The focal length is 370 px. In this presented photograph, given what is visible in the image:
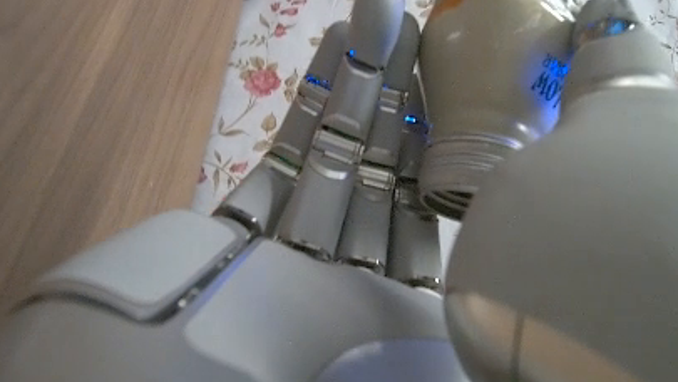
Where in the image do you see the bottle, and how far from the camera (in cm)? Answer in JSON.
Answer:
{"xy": [509, 51], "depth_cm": 10.3}

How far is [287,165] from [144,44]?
0.330 metres

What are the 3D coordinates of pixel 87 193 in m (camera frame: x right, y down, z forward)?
(-0.191, 0.001, 0.302)

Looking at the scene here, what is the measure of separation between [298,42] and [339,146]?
43.8 centimetres

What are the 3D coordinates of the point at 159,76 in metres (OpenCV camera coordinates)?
(-0.180, -0.109, 0.390)

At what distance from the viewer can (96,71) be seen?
31.0 centimetres

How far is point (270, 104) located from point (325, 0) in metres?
0.178

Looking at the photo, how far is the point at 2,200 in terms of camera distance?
0.238m

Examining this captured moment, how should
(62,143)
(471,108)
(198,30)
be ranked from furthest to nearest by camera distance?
(198,30) > (62,143) > (471,108)

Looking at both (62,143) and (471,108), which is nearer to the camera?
(471,108)

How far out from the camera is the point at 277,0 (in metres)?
0.547

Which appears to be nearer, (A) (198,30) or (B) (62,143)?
(B) (62,143)

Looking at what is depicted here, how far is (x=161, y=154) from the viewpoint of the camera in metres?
0.392

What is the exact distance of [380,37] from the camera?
11.3 cm

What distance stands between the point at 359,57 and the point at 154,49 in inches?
13.35

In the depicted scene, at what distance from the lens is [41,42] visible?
26.2 cm

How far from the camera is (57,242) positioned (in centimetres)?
27.6

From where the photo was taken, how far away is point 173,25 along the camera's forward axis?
1.347 feet
